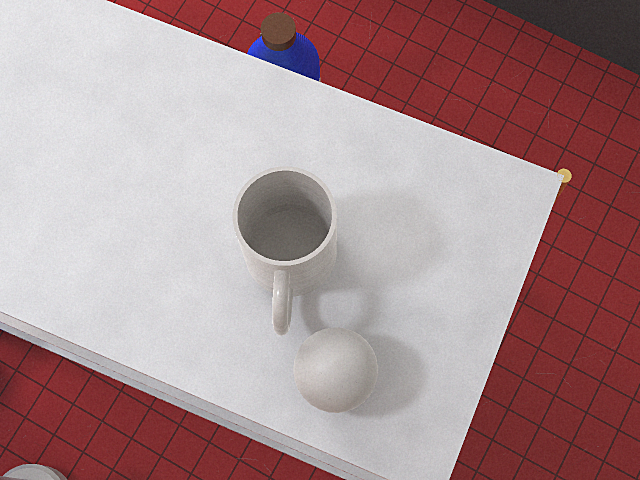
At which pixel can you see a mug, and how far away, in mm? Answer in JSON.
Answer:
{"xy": [286, 231], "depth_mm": 706}

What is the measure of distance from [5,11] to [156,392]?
38.9 cm

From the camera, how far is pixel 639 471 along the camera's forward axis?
938mm

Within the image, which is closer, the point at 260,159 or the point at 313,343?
the point at 313,343

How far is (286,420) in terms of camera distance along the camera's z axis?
672mm

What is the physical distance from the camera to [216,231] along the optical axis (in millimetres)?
711

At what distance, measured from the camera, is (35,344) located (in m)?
0.977

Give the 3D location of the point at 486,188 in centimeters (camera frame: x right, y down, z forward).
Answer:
(12.3, -3.8, 71.7)

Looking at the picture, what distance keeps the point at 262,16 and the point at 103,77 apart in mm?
370

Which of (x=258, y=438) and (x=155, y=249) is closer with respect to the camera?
(x=155, y=249)

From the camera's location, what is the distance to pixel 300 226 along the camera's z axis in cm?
70.7

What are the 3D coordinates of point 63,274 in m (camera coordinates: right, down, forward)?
(-0.185, 0.025, 0.704)

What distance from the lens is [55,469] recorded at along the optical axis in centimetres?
94.1

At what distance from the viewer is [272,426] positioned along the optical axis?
0.671m

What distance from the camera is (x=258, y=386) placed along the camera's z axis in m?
0.679

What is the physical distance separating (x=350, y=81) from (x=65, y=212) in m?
0.432

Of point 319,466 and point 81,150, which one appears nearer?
point 81,150

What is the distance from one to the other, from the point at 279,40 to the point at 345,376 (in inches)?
13.06
